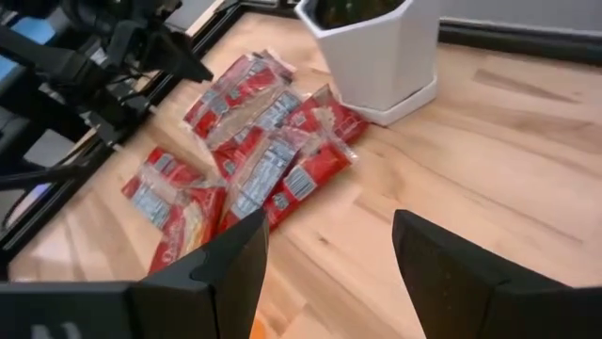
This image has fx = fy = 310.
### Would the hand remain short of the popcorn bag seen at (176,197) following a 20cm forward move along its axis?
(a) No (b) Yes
b

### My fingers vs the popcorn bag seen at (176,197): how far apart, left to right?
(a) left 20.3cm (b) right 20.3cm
a

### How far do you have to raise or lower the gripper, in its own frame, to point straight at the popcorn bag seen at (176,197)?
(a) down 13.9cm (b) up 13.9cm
a

